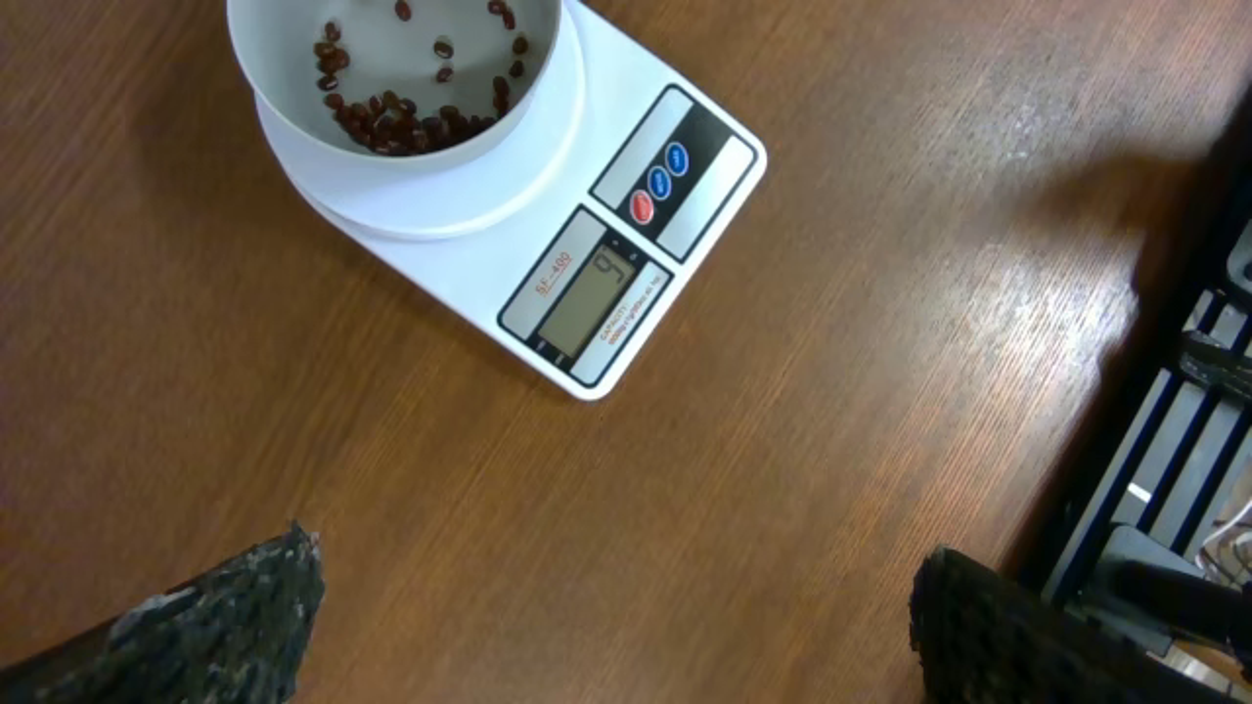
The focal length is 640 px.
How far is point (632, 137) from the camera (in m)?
0.30
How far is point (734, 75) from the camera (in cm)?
32.7
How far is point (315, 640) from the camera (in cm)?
29.7
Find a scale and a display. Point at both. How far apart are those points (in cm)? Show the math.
Scale: pixel (554, 237), depth ≈ 29.3 cm
Display: pixel (601, 282), depth ≈ 29.7 cm
Offset across the image ≈ 3.0 cm
Depth offset = 29.7 - 29.3 = 0.4 cm
Straight-line distance = √(offset across the image² + depth offset²) = √(3.0² + 0.4²) = 3.0 cm
